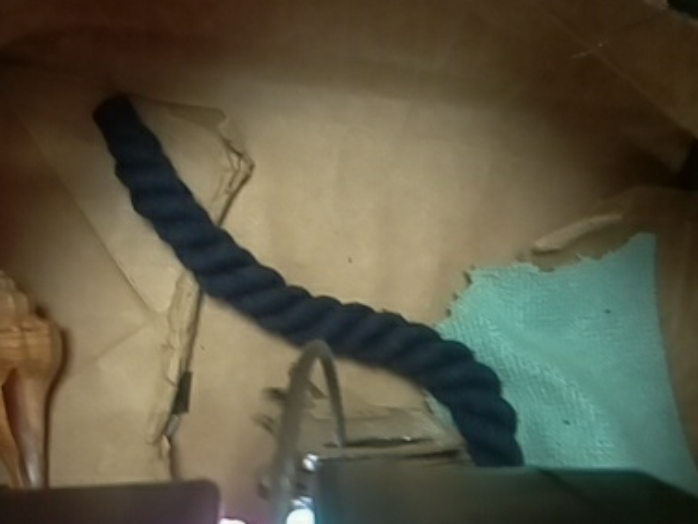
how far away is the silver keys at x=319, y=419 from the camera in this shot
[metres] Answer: about 0.194 m
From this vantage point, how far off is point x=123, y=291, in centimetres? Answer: about 18.9 cm
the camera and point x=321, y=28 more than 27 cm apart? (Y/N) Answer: N
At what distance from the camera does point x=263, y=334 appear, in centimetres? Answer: about 19.7 cm
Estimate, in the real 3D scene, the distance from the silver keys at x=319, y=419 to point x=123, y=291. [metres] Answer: about 0.076 m
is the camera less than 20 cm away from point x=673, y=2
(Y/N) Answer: Y
